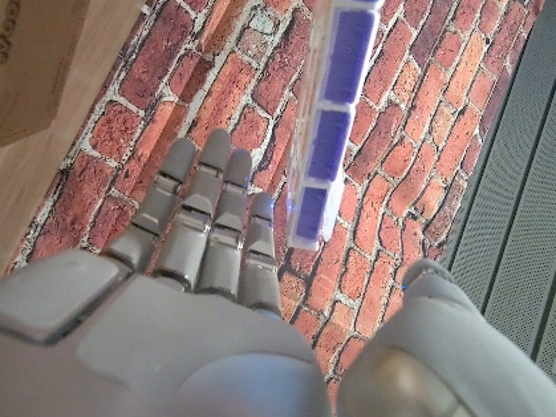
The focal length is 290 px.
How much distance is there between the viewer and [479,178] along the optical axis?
1.681 metres

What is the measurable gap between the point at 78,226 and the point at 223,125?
300 mm

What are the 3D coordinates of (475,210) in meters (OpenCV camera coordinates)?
(0.973, 0.018, 1.619)

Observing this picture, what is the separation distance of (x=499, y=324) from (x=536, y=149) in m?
0.760

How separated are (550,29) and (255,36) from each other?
74.14 inches

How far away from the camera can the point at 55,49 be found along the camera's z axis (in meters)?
0.152

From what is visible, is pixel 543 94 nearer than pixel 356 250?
No

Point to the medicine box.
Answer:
(336,86)

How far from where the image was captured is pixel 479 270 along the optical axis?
4.848ft

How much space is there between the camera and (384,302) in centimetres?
69.4

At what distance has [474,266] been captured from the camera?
1.503 metres

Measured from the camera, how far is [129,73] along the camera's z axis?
48.5 centimetres

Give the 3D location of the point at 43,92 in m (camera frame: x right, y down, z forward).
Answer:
(-0.134, -0.061, 0.157)

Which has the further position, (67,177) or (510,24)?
(510,24)

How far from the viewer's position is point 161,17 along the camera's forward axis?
0.511 metres

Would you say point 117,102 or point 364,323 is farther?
point 364,323

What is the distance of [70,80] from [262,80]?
34.1 centimetres

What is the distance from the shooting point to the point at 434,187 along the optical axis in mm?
796
